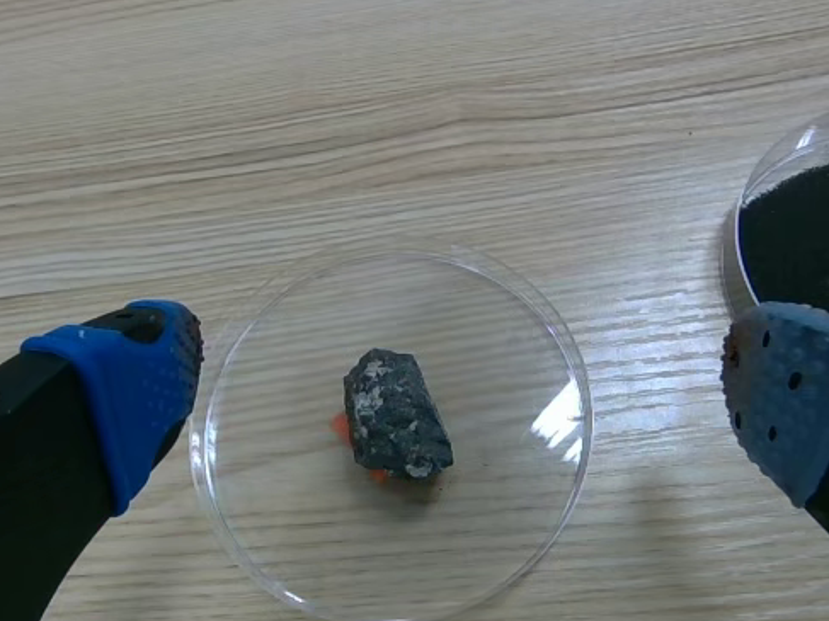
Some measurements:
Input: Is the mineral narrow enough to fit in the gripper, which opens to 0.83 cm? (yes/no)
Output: No.
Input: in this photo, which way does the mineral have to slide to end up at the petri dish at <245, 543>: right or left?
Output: Left.
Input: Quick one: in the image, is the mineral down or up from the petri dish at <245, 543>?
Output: Up.
